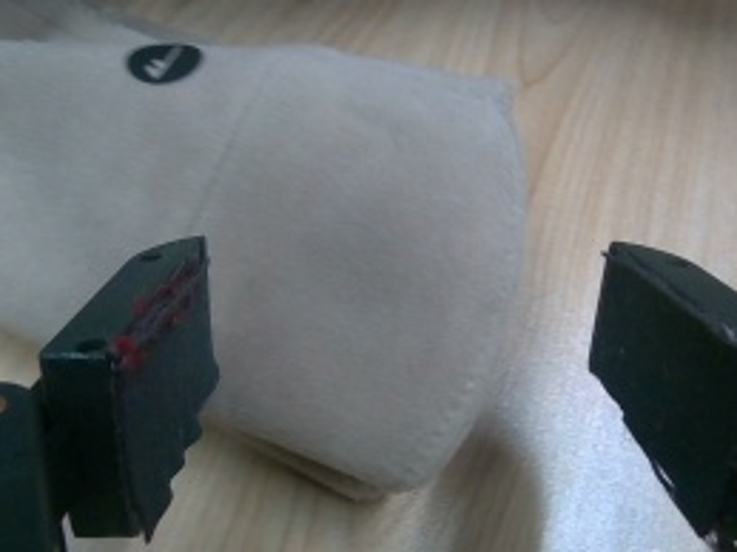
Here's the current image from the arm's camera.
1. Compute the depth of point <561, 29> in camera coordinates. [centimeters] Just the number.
18.6
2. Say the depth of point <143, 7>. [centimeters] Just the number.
17.9
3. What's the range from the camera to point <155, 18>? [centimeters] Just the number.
17.6
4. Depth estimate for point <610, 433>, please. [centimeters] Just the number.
12.2
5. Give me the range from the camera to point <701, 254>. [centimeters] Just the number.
14.6
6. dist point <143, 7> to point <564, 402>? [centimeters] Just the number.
15.9
